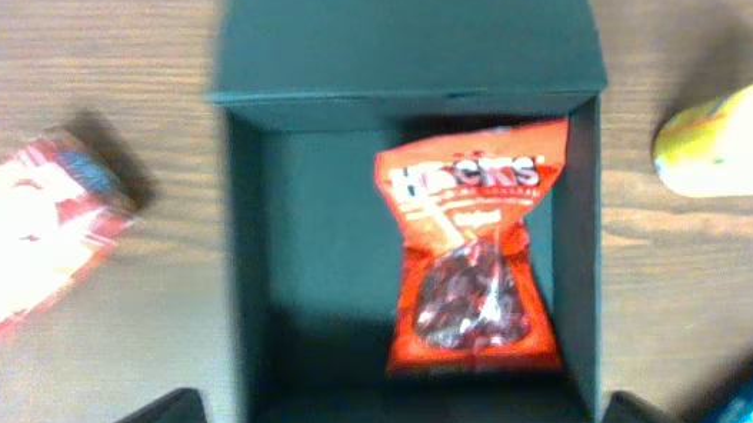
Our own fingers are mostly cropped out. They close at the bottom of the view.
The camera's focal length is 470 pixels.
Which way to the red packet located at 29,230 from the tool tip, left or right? With respect to the fingers, the red packet located at 29,230 is located on the left.
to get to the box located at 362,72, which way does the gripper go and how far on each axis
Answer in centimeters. In the tool frame, the box located at 362,72 is offset from the fingertips by 1.9 centimetres to the left, 5.0 centimetres up and 17.9 centimetres forward.
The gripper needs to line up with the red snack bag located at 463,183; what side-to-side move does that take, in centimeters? The lateral shift required before the jaws line up with the red snack bag located at 463,183 is 3.7 centimetres to the right.
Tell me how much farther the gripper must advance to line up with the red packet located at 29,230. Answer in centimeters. The forward offset of the red packet located at 29,230 from the gripper's fingertips along the gripper's pointing direction is 18.3 centimetres.
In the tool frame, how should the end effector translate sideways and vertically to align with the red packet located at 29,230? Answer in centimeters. To center the red packet located at 29,230 on the tool axis, the gripper moves 22.4 centimetres to the left and 3.9 centimetres down.
